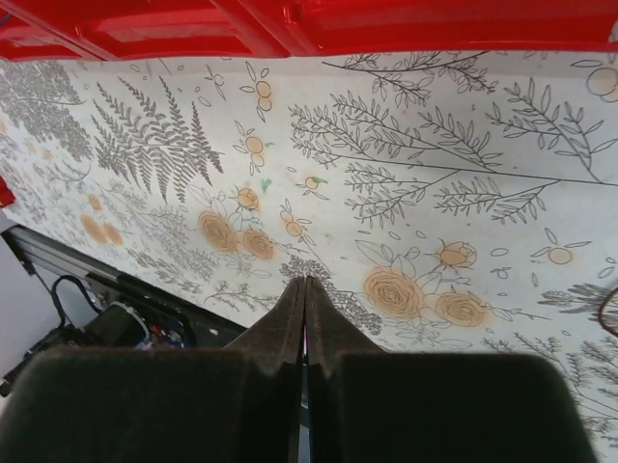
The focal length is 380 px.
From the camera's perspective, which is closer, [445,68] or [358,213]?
[445,68]

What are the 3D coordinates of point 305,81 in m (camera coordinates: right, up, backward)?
(-0.002, 0.078, -0.190)

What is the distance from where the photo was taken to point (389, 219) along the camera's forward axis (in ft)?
0.693

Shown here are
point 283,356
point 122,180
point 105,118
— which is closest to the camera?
point 283,356

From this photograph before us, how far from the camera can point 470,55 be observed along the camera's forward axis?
147mm

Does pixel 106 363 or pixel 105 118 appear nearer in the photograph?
pixel 106 363

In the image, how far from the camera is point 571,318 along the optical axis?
18.8 cm

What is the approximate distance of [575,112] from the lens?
14.0 centimetres

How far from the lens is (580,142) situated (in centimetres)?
14.5

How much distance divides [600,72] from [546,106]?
0.018 meters

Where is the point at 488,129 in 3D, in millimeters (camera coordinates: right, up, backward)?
(76, 45, -159)

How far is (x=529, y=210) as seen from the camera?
169 mm

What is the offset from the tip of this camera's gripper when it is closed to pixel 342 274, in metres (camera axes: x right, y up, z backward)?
(0.024, -0.007, -0.107)

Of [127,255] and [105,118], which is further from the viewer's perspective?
[127,255]

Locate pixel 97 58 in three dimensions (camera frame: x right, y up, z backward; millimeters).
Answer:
(-119, 99, -210)

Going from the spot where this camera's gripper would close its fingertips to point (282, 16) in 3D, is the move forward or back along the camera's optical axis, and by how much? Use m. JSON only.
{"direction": "back", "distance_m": 0.025}

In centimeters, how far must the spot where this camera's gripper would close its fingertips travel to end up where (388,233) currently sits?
8.5

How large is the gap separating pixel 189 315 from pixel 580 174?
39.4 centimetres

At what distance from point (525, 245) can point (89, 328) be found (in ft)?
1.540

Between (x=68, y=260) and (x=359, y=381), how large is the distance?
631mm

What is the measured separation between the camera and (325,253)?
253 mm

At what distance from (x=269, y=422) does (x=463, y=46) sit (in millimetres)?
121

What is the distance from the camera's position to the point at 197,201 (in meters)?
0.295

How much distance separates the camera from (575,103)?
0.139m

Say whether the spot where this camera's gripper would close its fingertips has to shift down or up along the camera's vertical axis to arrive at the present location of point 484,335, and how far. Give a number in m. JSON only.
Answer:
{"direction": "down", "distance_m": 0.040}

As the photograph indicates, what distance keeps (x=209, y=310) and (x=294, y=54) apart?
0.301 metres

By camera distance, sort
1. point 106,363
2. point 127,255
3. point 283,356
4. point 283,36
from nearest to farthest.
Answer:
point 106,363 < point 283,356 < point 283,36 < point 127,255
